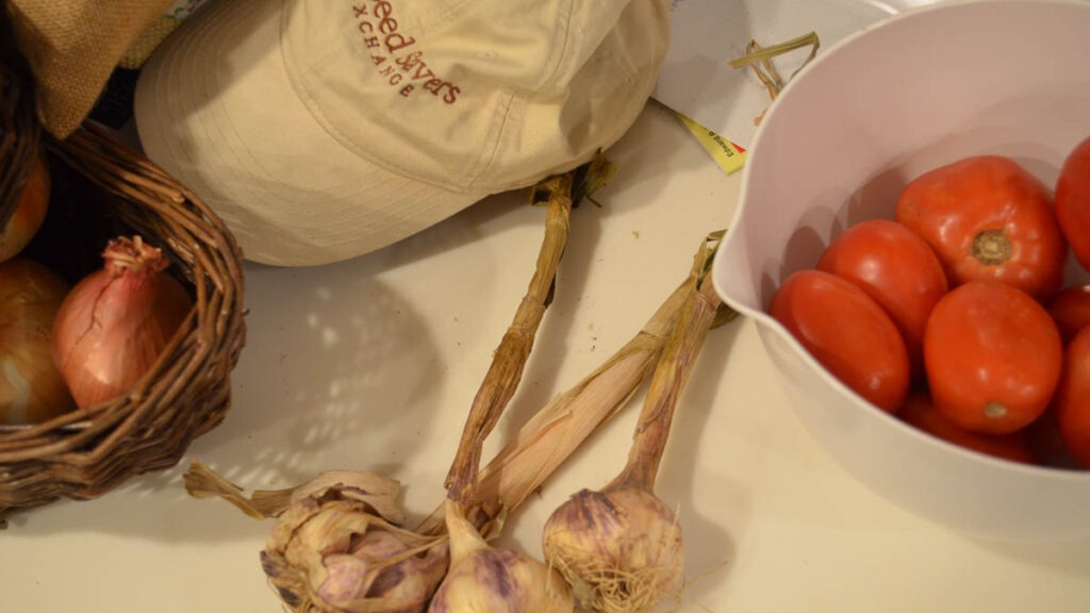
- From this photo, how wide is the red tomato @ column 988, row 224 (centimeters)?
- 7.4 centimeters
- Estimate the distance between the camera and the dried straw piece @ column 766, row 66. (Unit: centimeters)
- 67.5 centimeters
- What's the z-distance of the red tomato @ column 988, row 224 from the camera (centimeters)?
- 56.4 centimeters
